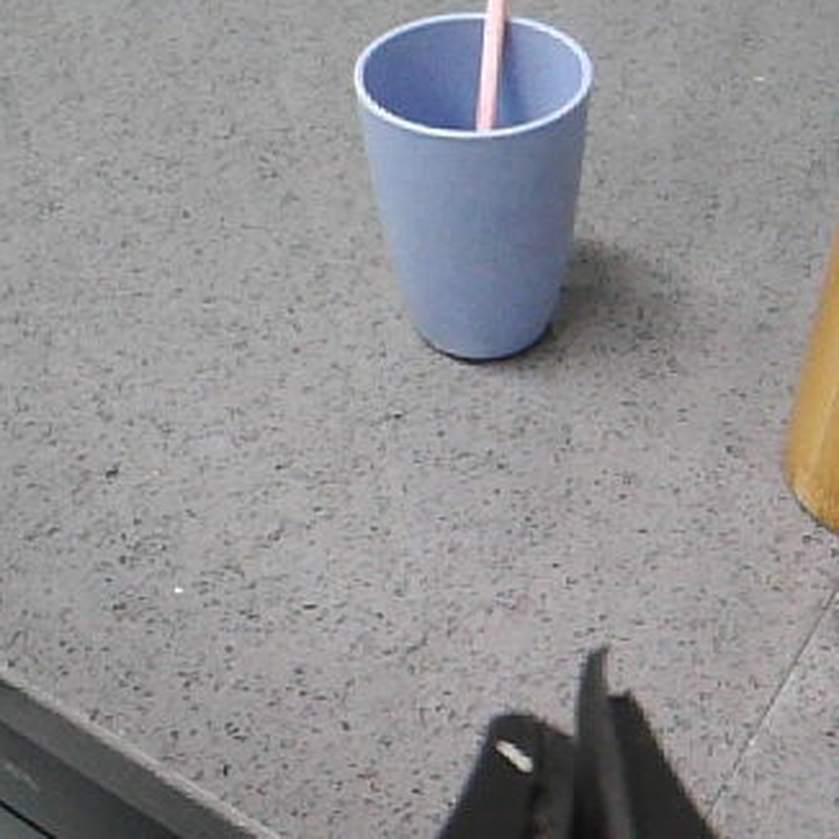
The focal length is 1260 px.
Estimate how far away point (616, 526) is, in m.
0.424
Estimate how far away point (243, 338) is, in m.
0.487
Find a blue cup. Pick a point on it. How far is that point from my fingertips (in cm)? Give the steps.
Where the fingertips would meet: at (577, 806), depth: about 11.7 cm
Blue cup: at (477, 204), depth: about 41.2 cm
Forward = object depth - fingertip depth = 41.2 - 11.7 = 29.5 cm
Right of the fingertips: about -2.5 cm
Down from the fingertips: about -11.5 cm
Distance = sqrt(forward^2 + right^2 + down^2) = sqrt(29.5^2 + (-2.5)^2 + (-11.5)^2) = 31.8 cm
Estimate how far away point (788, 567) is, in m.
0.413
